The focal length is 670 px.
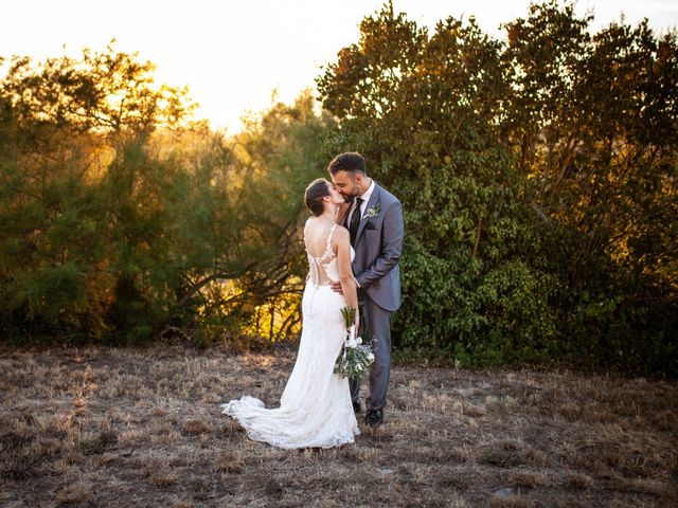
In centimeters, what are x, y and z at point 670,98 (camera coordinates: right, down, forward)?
(420, -197, 845)

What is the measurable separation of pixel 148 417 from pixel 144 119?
736 cm

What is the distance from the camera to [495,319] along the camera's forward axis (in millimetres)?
8883

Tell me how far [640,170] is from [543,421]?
13.5ft

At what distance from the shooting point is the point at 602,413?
6188 mm

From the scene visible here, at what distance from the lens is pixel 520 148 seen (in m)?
9.40

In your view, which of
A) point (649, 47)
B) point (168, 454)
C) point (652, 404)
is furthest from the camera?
point (649, 47)

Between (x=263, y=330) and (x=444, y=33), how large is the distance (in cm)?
603

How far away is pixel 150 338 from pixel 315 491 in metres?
6.03

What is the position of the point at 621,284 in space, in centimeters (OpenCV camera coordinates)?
(357, 38, 845)

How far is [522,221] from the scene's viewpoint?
8.91m

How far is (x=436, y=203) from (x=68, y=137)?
5777 millimetres

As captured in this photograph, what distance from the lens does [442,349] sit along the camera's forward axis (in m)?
8.89

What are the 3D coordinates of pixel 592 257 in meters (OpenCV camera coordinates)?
(3.26, 0.05, 8.57)

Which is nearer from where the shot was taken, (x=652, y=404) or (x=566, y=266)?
(x=652, y=404)

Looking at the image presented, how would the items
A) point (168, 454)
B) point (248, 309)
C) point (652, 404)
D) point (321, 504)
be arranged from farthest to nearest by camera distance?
point (248, 309), point (652, 404), point (168, 454), point (321, 504)

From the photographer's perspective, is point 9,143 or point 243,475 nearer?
point 243,475

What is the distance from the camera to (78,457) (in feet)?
15.8

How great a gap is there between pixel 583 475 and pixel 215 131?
25.0ft

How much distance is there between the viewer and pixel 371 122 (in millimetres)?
9250

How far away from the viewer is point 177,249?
30.8 ft

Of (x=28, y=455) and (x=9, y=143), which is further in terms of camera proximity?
(x=9, y=143)

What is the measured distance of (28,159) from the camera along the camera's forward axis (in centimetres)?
947
